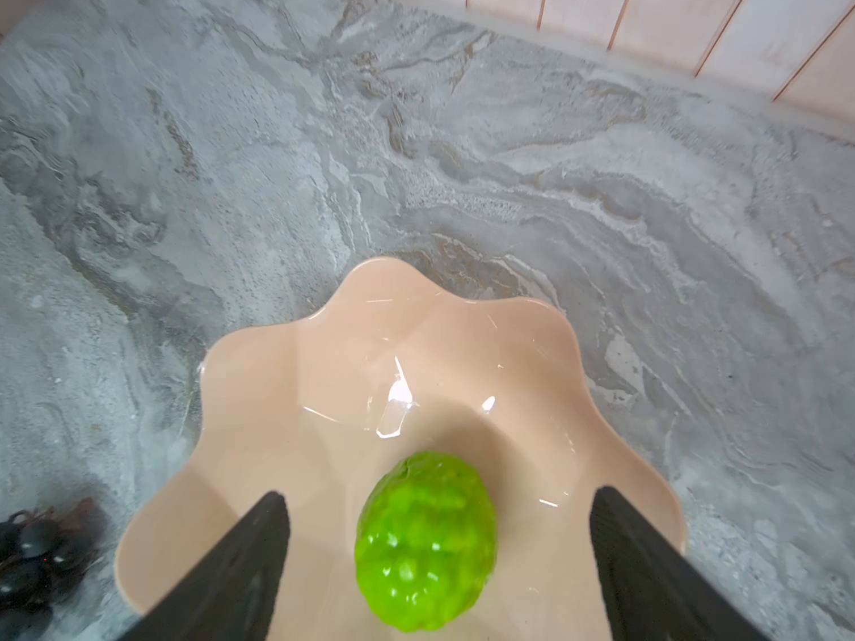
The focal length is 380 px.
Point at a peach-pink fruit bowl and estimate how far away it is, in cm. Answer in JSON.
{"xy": [281, 409], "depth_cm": 22.9}
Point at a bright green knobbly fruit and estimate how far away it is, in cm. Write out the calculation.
Location: (426, 543)
Edges: (356, 542), (496, 542)
Size in the image = 496 − 356 = 140 px
Physical size ≈ 6.4 cm
Depth = focal length × physical size ÷ size in the image = 380 × 6.4 ÷ 140 = 17.4 cm
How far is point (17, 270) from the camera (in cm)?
31.7
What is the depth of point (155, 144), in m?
0.344
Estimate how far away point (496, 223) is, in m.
0.286
